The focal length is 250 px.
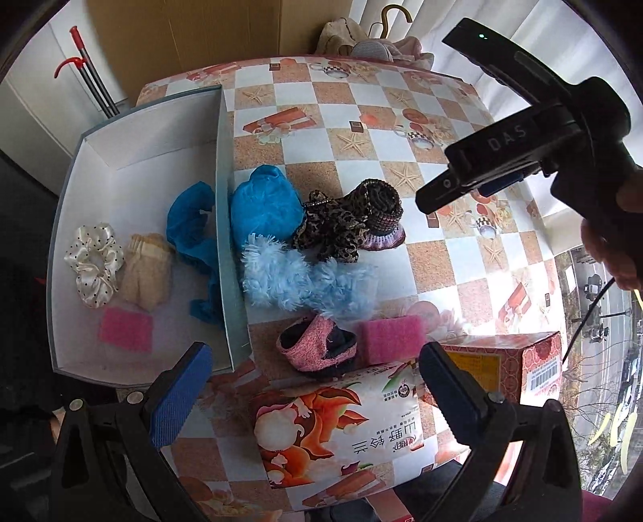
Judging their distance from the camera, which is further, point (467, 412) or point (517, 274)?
point (517, 274)

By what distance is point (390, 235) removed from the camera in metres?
0.257

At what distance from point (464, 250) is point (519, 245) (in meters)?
0.151

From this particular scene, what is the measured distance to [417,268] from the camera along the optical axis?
287mm

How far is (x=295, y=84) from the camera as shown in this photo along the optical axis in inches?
12.91

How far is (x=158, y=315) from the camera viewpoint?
0.233 meters

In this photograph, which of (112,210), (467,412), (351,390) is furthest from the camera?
(112,210)

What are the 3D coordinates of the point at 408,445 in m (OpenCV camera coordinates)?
(0.088, 0.163, 0.180)

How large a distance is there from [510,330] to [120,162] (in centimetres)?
64.1

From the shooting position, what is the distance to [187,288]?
24.4 centimetres

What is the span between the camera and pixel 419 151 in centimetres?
32.9

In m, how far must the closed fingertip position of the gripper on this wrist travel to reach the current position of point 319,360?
0.086

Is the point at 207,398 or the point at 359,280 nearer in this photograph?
the point at 359,280

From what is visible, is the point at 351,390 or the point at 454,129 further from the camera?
the point at 454,129

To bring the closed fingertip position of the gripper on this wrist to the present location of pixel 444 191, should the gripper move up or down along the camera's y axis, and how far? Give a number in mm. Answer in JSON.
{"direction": "up", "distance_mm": 84}

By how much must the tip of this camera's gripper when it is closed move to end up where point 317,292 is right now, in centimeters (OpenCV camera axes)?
(0.2, -1.8, 8.8)

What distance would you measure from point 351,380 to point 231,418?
13.9 centimetres

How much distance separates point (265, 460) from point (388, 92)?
56.0 centimetres

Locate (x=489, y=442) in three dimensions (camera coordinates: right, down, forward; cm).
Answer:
(4.8, 4.7, 4.3)

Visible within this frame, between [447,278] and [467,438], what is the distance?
269 millimetres

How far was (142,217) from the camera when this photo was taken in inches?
9.98

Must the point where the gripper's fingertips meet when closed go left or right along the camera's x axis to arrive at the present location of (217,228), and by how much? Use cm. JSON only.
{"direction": "left", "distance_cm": 7.0}

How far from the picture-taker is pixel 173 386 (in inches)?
2.88

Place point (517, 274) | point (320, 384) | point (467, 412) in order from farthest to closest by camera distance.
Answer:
point (517, 274), point (320, 384), point (467, 412)

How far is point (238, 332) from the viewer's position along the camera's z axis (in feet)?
0.625

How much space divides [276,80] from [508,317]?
1.780 ft

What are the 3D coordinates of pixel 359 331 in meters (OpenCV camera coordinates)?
(0.048, 0.062, 0.259)
